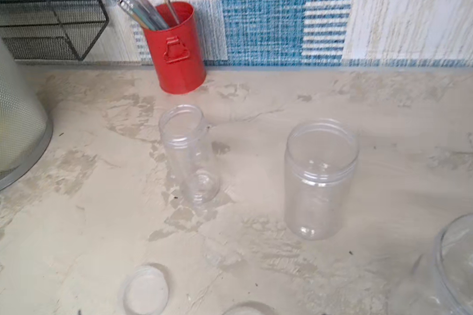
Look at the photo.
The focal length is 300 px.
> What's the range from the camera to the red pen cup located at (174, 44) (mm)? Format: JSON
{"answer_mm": 484}
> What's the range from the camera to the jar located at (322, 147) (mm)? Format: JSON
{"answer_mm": 274}
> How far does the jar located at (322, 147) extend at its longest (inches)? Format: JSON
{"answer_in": 5.0}
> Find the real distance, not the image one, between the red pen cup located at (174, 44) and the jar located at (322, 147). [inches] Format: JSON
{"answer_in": 12.2}
